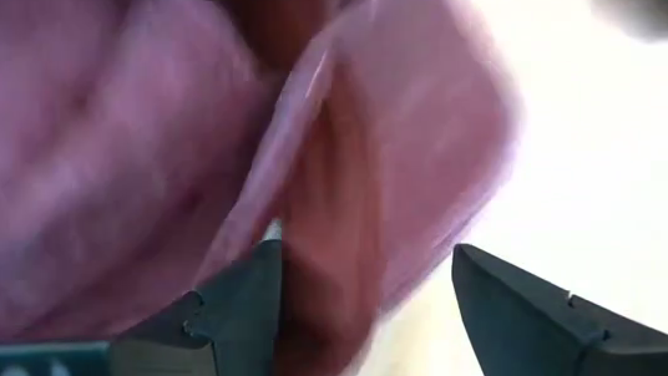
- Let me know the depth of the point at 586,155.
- 22.2 cm
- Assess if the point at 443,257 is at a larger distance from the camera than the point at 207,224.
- Yep
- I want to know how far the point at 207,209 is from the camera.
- 14.4 cm
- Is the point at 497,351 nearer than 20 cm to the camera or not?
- Yep
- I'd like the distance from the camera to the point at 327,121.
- 13.3 cm
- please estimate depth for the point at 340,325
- 12.0 cm
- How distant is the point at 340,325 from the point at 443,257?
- 7.0 cm
